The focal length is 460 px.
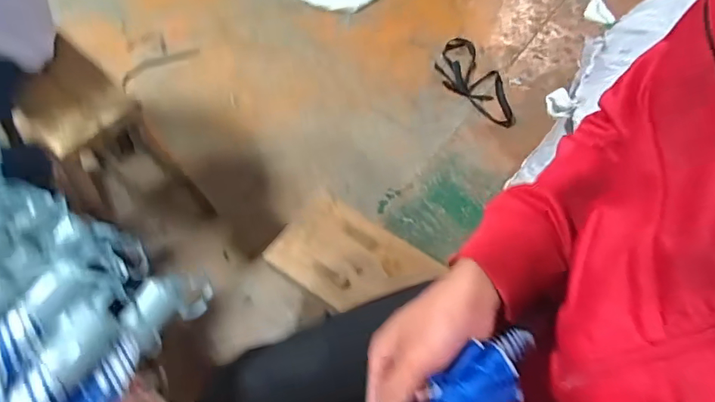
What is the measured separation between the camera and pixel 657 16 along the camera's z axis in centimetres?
103.3

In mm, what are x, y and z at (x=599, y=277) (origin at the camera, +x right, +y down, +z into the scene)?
(154, 49, 291)

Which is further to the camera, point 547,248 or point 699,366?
point 547,248

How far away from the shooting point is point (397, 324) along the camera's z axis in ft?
1.204

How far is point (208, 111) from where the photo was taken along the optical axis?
57.76 inches

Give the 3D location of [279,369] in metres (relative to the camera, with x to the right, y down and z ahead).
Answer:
(-0.091, 0.197, 0.536)

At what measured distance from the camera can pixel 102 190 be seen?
4.220 feet

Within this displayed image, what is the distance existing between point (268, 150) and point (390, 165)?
41.1 cm

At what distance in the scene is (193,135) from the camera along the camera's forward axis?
4.711ft

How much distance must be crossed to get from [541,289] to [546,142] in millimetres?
1092

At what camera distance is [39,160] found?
1242mm

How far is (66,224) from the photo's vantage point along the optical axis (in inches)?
19.65

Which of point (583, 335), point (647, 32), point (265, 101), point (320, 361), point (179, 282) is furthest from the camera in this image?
point (265, 101)

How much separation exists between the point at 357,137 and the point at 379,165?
0.127m

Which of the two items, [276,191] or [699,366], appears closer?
[699,366]

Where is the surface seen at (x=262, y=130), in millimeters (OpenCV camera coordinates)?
(-315, -235, 1525)

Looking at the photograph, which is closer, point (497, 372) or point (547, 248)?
point (497, 372)

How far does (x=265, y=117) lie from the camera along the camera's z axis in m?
1.537

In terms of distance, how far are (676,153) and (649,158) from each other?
0.015 metres

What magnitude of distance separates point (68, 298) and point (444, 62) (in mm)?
1527

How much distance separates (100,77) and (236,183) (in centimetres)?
53.0

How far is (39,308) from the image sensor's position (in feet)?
1.315

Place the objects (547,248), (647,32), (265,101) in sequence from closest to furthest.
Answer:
1. (547,248)
2. (647,32)
3. (265,101)
